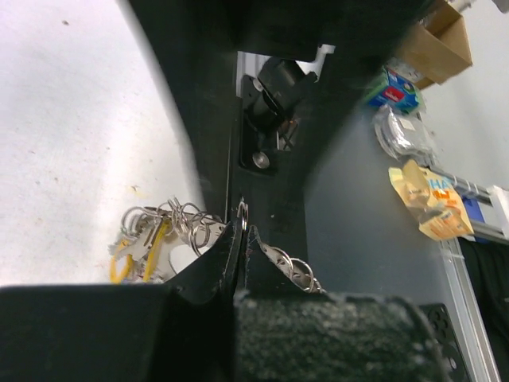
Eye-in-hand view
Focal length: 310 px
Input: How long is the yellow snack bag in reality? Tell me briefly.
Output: Roughly 18.2 cm at its longest.
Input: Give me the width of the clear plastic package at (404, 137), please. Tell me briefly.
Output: 15.4 cm, roughly.
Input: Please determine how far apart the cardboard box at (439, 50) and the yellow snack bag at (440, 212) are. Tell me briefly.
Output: The distance is about 44.4 cm.
